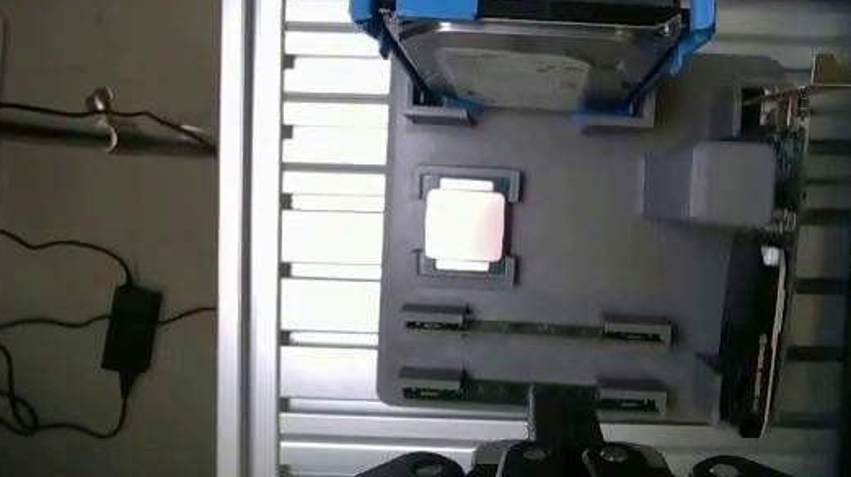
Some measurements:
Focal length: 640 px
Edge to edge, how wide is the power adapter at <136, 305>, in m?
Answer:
0.095
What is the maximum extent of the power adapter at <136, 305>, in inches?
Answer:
7.8
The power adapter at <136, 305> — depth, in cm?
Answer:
119.0
